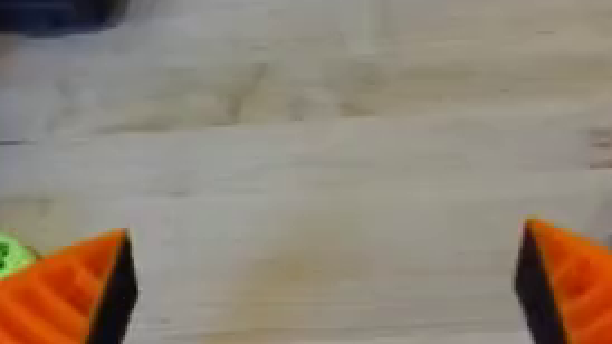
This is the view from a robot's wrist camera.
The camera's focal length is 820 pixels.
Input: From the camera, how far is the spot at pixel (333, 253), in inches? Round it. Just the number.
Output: 18
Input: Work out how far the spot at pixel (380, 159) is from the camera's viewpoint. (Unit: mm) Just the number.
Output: 475
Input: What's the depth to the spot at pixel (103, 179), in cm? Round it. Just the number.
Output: 49
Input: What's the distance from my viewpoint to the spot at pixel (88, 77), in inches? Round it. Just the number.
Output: 21
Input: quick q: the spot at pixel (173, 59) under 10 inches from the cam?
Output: no
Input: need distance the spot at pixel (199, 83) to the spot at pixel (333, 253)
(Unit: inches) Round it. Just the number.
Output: 6
